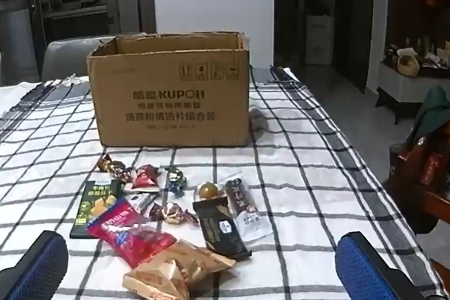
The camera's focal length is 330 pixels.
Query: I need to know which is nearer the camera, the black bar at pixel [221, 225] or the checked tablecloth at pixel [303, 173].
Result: the black bar
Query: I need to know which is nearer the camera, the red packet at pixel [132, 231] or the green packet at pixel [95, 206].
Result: the red packet
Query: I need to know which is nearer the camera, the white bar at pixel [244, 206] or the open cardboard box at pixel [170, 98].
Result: the white bar
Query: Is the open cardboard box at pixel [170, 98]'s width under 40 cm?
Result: yep
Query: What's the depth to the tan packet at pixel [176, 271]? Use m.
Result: about 0.243 m
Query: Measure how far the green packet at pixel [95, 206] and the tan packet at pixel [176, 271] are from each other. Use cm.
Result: about 15.2 cm
